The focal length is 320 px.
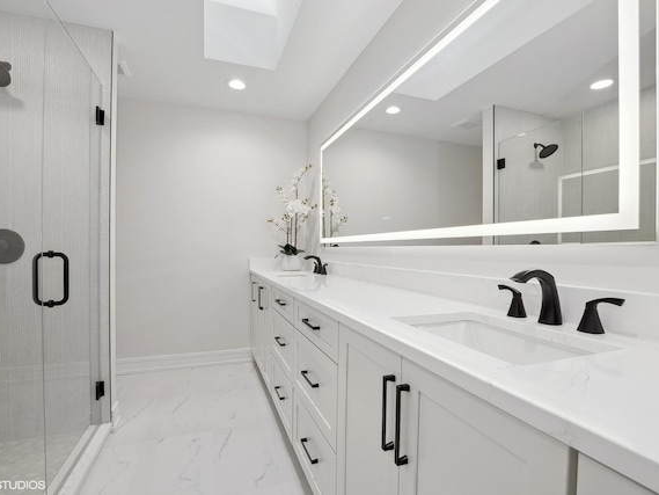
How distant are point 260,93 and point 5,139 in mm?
2013

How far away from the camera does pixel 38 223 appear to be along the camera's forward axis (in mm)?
1189

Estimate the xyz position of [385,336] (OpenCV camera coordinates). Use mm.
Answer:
(132, 214, 782)

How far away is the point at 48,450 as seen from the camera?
1292 millimetres

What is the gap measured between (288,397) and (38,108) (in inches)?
64.1

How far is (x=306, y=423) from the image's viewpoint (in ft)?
4.60

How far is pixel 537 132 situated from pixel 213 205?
2.58 meters

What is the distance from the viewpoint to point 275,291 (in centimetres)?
200

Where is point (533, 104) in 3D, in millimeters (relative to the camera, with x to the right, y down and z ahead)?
(669, -469, 1089)

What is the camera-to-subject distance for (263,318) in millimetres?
2384

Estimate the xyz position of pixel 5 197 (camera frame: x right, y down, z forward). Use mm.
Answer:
(-1009, -155, 982)

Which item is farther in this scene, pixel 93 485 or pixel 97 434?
pixel 97 434

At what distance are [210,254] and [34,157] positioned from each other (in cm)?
188

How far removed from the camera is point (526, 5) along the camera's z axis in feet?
3.59

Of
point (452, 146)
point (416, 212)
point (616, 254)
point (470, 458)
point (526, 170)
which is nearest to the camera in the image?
point (470, 458)

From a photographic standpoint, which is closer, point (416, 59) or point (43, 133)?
point (43, 133)

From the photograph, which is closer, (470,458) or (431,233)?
(470,458)

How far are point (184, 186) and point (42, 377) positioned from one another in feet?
6.44

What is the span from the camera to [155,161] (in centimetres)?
280

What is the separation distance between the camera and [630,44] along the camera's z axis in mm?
839

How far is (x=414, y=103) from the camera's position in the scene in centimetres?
169

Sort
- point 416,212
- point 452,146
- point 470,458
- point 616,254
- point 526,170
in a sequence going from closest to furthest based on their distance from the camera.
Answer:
1. point 470,458
2. point 616,254
3. point 526,170
4. point 452,146
5. point 416,212

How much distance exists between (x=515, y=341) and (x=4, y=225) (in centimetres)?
158
